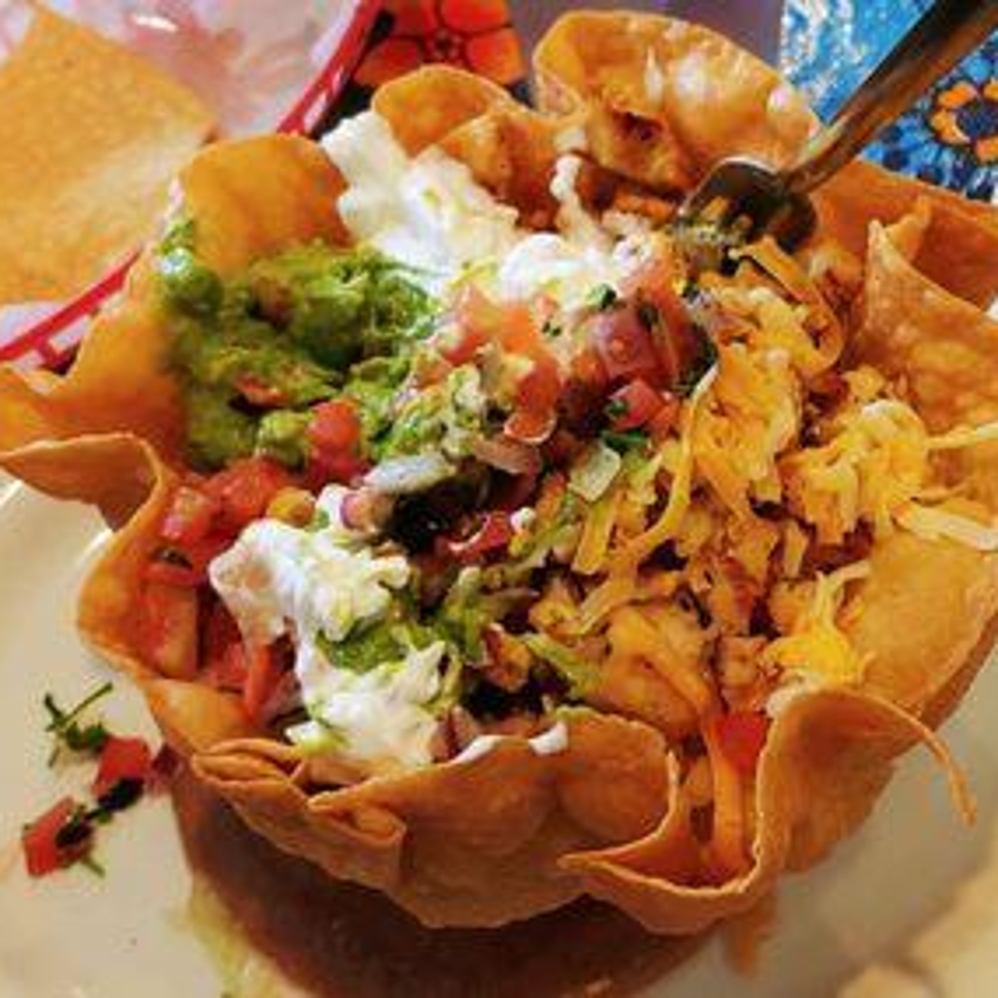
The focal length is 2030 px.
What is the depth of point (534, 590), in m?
0.35
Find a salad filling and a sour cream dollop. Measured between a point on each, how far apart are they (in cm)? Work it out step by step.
Salad filling: at (523, 477), depth ≈ 35.9 cm
Sour cream dollop: at (467, 218), depth ≈ 39.4 cm
Offset across the image ≈ 5.3 cm
Depth offset = 39.4 - 35.9 = 3.5 cm
Distance = sqrt(offset across the image^2 + depth offset^2) = sqrt(5.3^2 + 3.5^2) = 6.4 cm
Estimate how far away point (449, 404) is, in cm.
35.8
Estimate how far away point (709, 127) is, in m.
0.41
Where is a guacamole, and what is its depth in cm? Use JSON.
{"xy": [288, 344], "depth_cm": 39.2}
